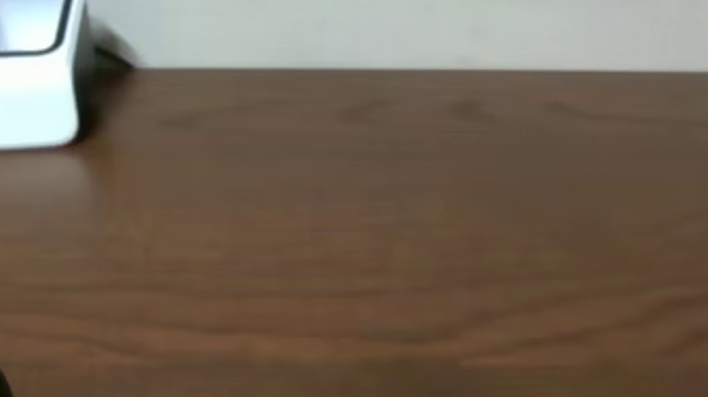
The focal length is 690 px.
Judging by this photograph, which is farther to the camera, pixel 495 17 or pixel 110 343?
pixel 495 17

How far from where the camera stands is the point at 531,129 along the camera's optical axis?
0.503 meters

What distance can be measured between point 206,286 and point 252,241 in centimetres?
4.3

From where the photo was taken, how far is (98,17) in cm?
57.2

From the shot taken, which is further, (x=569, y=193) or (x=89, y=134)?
(x=89, y=134)

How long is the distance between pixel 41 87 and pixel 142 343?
0.717 ft

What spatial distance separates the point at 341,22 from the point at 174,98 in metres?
0.151

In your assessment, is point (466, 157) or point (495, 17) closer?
point (466, 157)

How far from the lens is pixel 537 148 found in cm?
47.9

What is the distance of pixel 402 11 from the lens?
56.3 centimetres

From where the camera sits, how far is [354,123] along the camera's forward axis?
0.510 meters

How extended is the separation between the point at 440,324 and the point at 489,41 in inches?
12.43

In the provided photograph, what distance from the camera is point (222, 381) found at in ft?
1.005

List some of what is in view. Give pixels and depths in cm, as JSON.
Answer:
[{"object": "scanner", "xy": [13, 66], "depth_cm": 44.8}]

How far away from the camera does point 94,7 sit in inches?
22.33

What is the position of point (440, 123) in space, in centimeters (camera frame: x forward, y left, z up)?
(50.9, -6.4, 5.6)

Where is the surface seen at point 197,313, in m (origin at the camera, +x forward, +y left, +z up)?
(0.343, 0.078, -0.057)

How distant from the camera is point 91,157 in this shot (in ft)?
1.547
